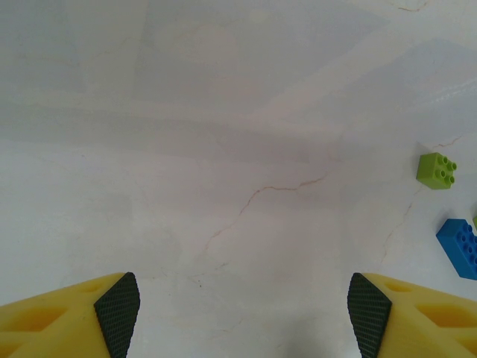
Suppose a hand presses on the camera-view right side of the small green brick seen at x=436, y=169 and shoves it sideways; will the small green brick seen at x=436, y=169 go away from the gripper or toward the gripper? toward the gripper
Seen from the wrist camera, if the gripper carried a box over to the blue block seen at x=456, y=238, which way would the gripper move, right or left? right
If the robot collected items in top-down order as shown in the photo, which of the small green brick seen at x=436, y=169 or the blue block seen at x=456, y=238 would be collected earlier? the small green brick
